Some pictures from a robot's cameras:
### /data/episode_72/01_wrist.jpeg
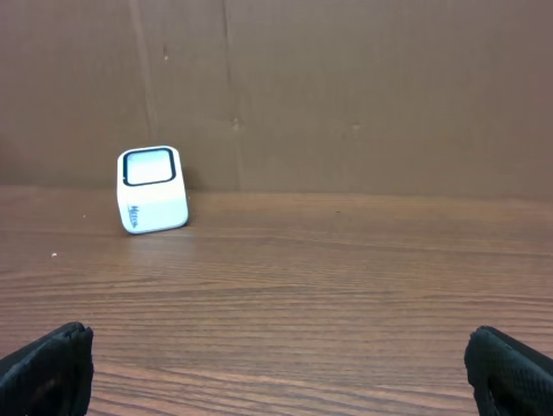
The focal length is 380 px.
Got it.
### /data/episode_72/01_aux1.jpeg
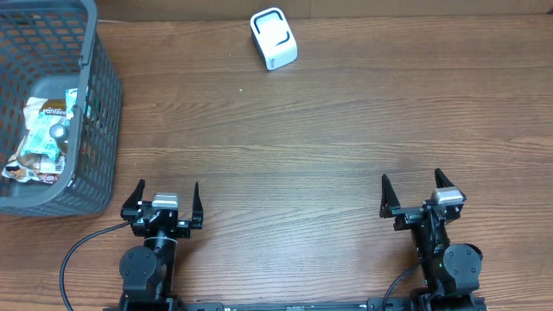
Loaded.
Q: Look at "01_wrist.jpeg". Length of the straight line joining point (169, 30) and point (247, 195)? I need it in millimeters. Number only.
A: 279
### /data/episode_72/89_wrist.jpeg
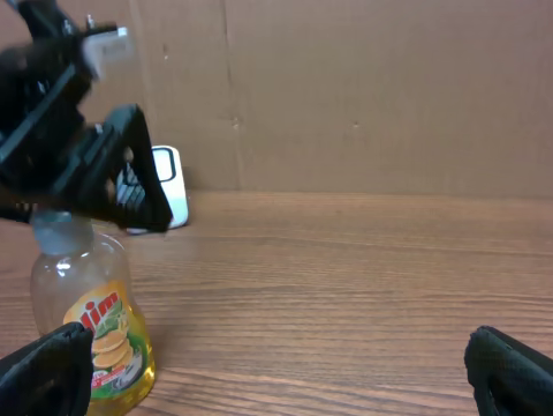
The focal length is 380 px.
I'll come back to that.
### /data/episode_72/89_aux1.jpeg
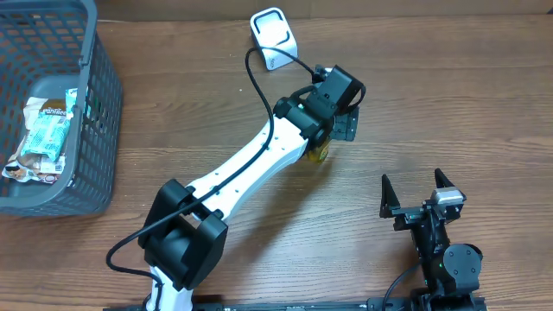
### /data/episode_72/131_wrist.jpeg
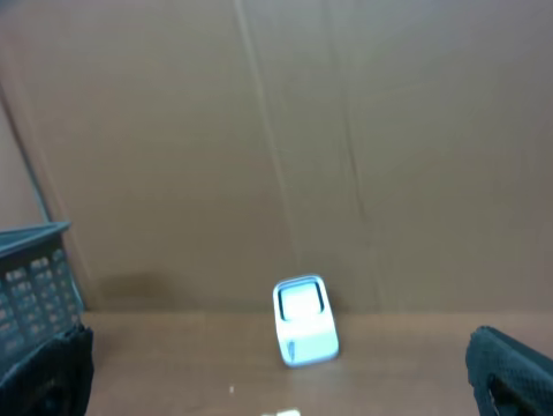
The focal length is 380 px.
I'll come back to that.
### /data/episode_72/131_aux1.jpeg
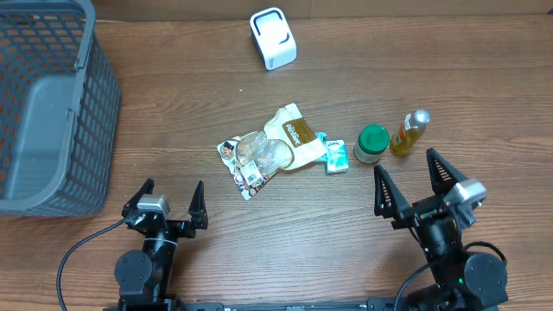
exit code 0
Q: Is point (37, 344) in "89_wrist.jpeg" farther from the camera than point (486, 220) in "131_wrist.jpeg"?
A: no
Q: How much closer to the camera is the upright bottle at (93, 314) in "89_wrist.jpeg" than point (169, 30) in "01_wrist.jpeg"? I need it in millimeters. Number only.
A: 327
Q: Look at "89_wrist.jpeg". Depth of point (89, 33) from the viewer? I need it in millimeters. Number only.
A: 222
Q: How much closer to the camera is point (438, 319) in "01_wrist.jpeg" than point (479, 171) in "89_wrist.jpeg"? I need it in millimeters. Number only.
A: 222
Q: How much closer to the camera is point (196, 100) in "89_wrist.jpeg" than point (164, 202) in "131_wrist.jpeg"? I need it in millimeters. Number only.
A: 215
